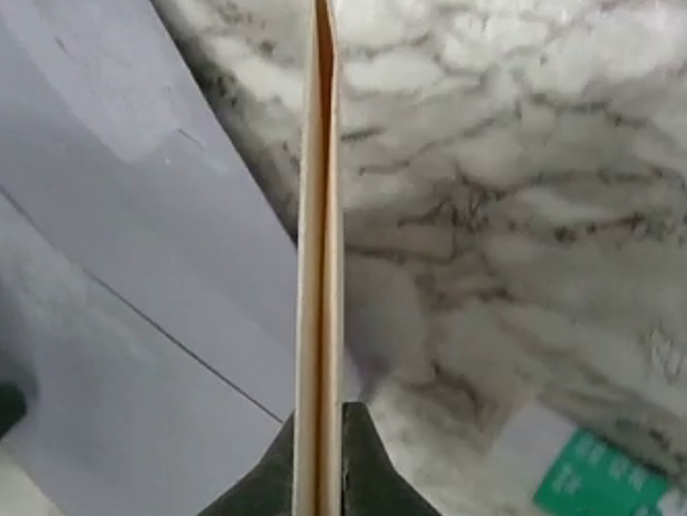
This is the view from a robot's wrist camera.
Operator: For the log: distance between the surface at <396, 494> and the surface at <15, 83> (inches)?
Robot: Approximately 8.0 inches.
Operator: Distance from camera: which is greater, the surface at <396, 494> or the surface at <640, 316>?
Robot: The surface at <640, 316> sits farther back.
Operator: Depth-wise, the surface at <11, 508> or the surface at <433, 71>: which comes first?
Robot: The closer one is the surface at <433, 71>.
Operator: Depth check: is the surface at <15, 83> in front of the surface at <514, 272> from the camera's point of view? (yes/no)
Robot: no
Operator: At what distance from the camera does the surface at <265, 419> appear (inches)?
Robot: Approximately 8.6 inches.
